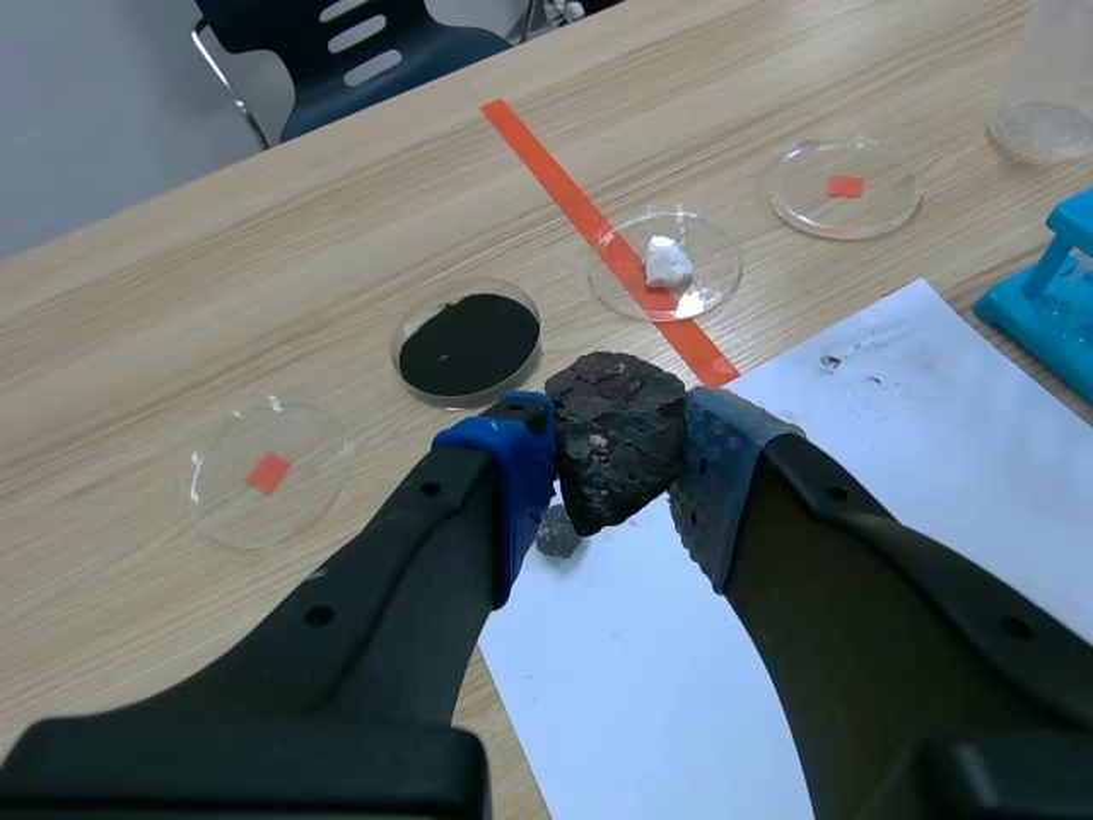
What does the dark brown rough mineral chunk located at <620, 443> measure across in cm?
Something like 2.5 cm.
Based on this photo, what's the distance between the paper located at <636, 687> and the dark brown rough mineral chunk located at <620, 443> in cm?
About 18.5 cm apart.
